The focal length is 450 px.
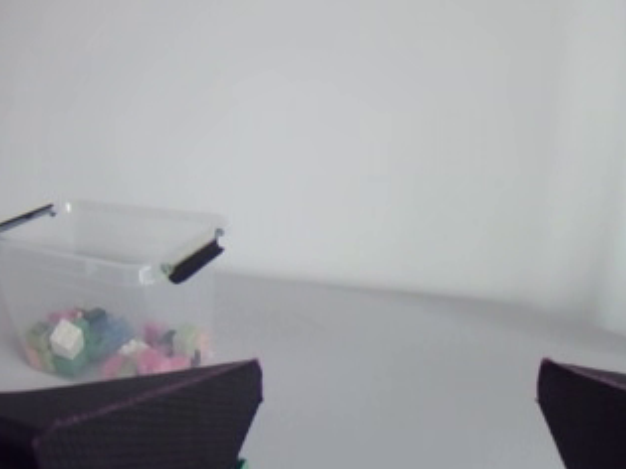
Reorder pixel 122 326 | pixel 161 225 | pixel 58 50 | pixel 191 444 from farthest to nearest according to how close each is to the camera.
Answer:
1. pixel 58 50
2. pixel 161 225
3. pixel 122 326
4. pixel 191 444

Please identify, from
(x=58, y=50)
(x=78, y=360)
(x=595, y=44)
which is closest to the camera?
(x=78, y=360)

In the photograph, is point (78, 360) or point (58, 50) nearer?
point (78, 360)

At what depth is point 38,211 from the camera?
535 mm

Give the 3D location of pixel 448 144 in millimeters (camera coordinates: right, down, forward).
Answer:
(218, -151, 710)

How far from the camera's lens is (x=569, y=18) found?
23.81 inches

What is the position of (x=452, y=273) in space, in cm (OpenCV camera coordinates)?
(24.5, 6.8, 77.1)

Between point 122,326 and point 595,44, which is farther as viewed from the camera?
point 595,44

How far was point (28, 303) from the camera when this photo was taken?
44.7cm

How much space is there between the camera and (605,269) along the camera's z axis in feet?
2.331

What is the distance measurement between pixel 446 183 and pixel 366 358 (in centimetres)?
33.1

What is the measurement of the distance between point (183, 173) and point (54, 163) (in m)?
0.337

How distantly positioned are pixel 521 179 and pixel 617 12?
0.357 meters

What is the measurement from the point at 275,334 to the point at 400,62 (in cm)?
46.4

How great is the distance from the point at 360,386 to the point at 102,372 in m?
0.303

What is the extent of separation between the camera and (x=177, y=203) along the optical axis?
0.835m

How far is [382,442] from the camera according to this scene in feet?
1.366

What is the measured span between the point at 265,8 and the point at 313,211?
364 millimetres

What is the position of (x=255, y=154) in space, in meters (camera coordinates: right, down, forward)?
(-0.103, -0.139, 0.779)

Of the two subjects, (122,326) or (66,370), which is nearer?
(122,326)

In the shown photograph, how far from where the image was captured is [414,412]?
46.1cm

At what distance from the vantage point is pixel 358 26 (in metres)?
0.683

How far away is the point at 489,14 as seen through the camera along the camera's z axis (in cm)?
63.4
